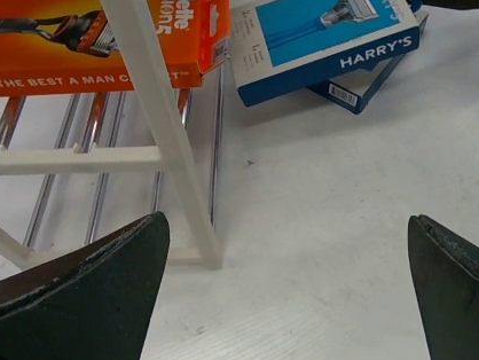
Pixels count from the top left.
Operator: Is the orange box at x=17, y=36 on the left or right of the gripper as seen in the photo?
Robot: left
Operator: Determine the axial distance between the fingertips and the orange box at x=17, y=36. Report lengths in cm. No need to be exact. Write numbers in words.
Robot: eighteen centimetres
